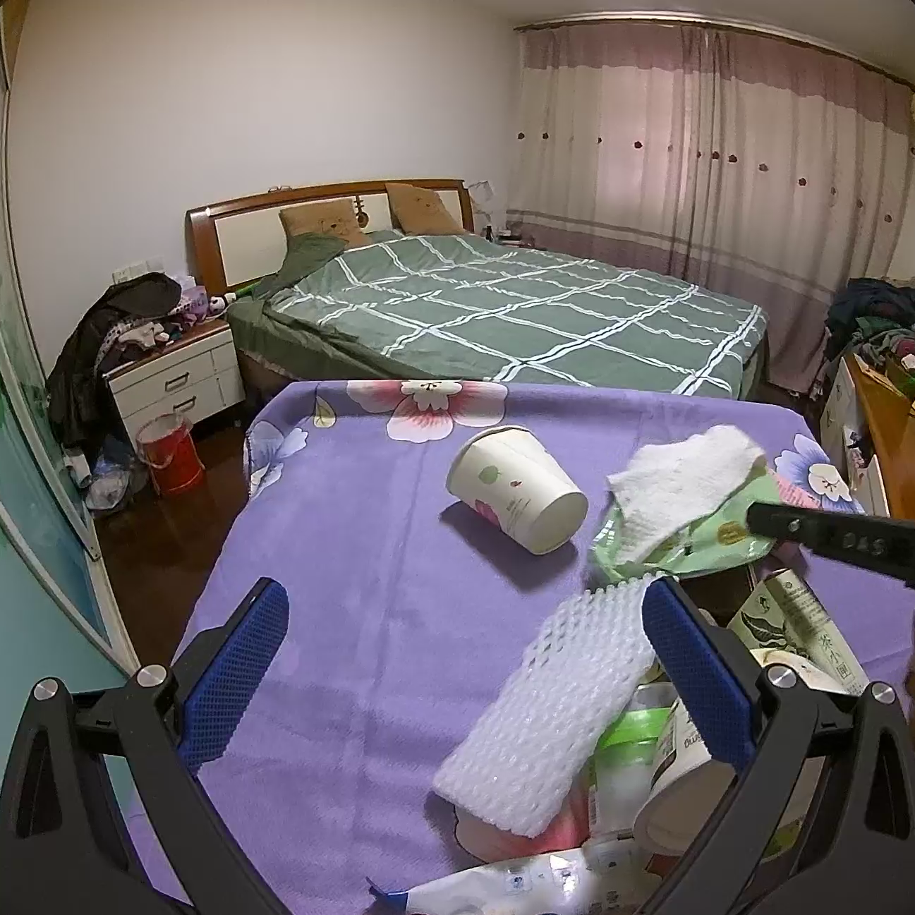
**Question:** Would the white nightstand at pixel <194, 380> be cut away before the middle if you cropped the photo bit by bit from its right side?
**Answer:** No.

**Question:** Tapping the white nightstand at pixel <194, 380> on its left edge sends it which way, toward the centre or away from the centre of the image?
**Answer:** Toward the centre.

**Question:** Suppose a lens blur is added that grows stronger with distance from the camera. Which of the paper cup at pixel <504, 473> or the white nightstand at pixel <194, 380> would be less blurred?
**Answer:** The paper cup.

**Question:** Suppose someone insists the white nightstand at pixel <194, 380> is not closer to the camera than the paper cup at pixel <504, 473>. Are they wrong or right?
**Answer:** Right.

